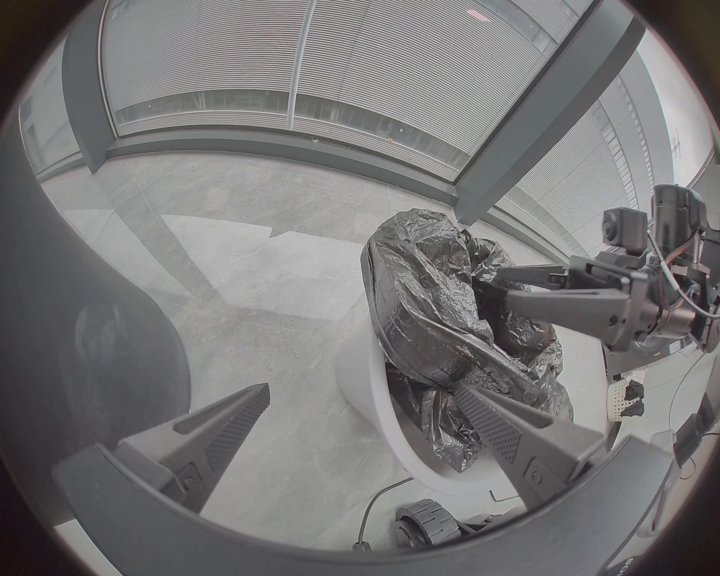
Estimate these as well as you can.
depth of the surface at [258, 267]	0.335m.
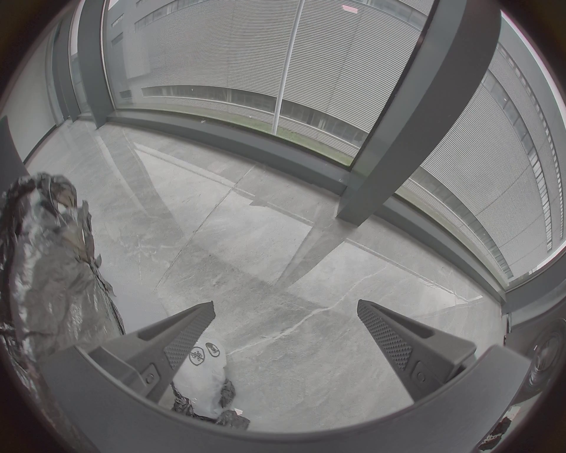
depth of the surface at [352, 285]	0.294m.
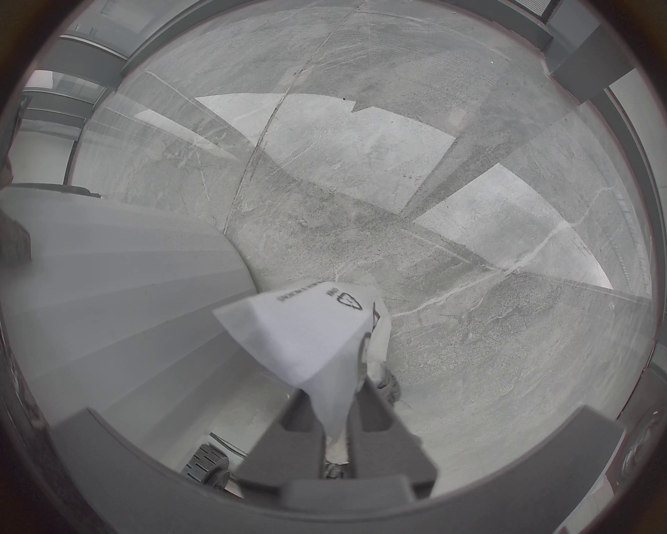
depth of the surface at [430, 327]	0.124m.
